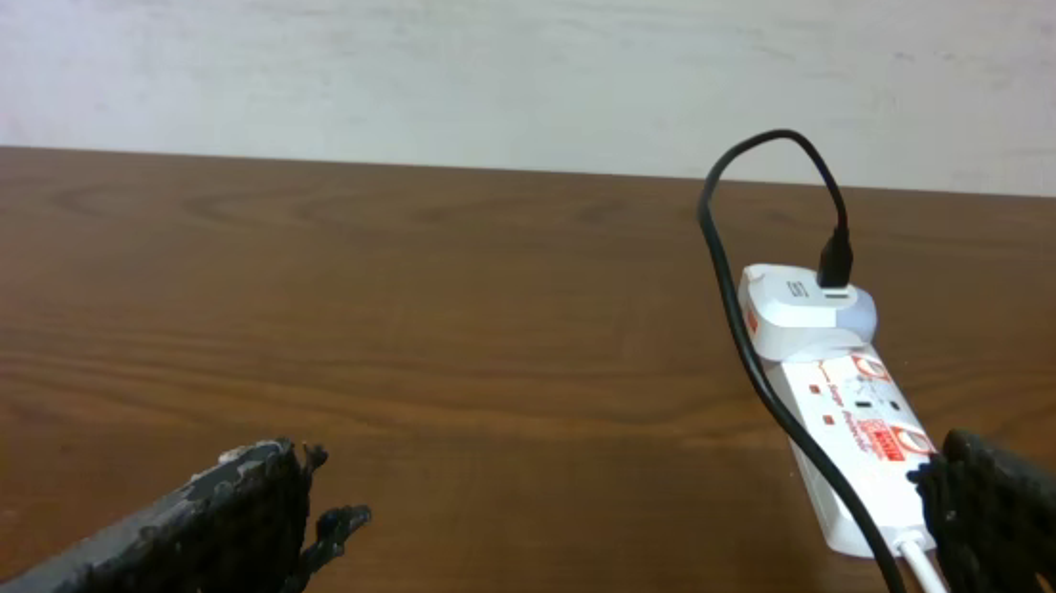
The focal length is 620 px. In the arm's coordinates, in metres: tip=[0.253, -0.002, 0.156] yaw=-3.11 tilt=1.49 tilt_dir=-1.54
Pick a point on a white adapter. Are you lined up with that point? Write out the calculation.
White adapter: at (804, 307)
Where the gripper would land, going straight down: below the image
Offset right in the image ≈ 0.108 m
Offset up in the image ≈ 0.215 m
Image right, in the arm's axes = (cos(yaw), sin(yaw)) = (cos(-3.11), sin(-3.11)) = (-1.000, -0.032)
Image up, in the arm's axes = (-sin(yaw), cos(yaw)) = (0.032, -1.000)
Move = offset right × image right + offset up × image up = 0.108 × (-1.000, -0.032) + 0.215 × (0.032, -1.000) = (-0.101, -0.218) m
New position = tip + move = (0.253, -0.002) + (-0.101, -0.218) = (0.152, -0.220) m
Length of the move = √((-0.101)² + (-0.218)²) = 0.240 m
Lined up (within 0.02 m)? 0.240 ≥ 0.02, so no
